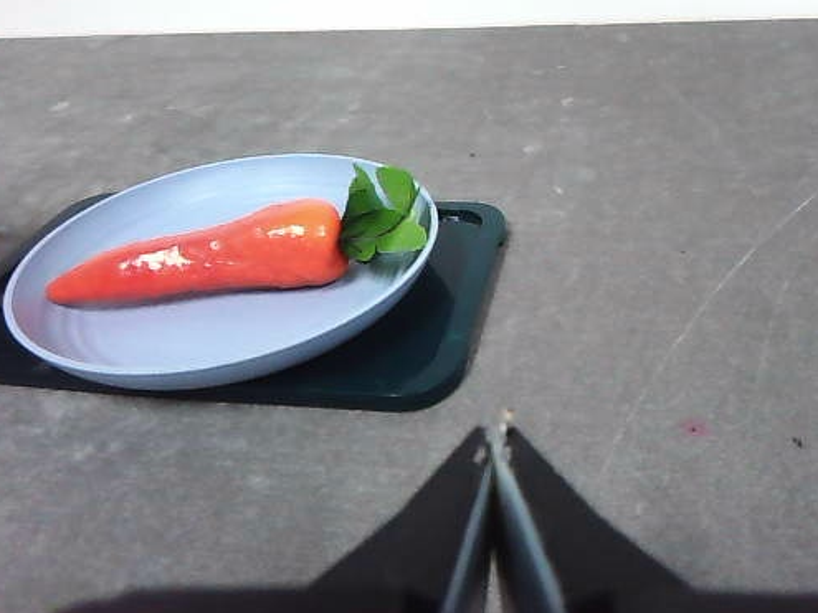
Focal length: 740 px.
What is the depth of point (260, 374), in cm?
30.1
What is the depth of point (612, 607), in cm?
5.8
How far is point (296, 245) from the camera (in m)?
0.34
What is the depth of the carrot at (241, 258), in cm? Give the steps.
Physical size ≈ 15.0 cm
Edges: (107, 303), (413, 202)
Apparent size = √((413 - 107)² + (303 - 202)²) = 322 px
Depth = focal length · physical size / apparent size = 740 · 15.0 / 322 = 34.5 cm
